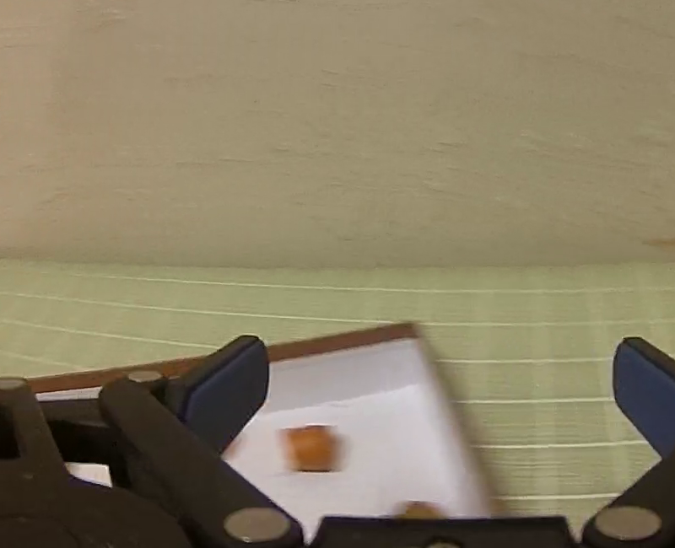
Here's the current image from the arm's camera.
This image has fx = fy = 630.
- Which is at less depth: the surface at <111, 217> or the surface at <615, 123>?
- the surface at <615, 123>
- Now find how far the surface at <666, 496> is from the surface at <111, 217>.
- approx. 0.547 meters
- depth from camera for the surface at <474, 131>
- approx. 0.433 meters
